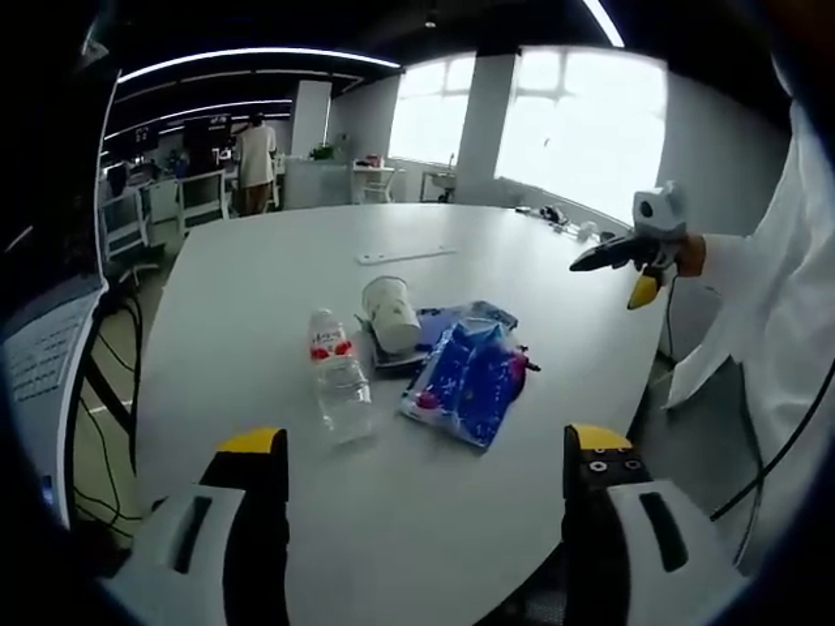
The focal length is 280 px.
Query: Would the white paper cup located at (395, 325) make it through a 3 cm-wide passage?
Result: No
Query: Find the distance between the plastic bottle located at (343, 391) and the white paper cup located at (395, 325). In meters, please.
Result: Roughly 0.101 m
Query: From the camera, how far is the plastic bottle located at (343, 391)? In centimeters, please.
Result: Roughly 24.1 cm
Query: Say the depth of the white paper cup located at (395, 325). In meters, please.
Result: Roughly 0.311 m
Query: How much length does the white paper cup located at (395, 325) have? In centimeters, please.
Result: Roughly 10.0 cm
